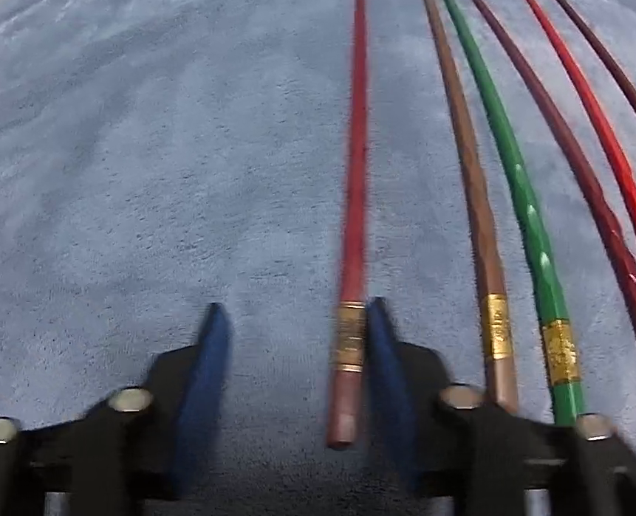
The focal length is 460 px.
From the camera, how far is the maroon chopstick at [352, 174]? 15.3 cm
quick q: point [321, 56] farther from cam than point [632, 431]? yes
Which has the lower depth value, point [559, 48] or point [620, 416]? point [620, 416]
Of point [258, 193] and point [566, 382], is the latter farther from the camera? no
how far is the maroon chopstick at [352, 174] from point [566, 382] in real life 9.7 cm
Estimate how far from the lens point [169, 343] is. 12.3 cm
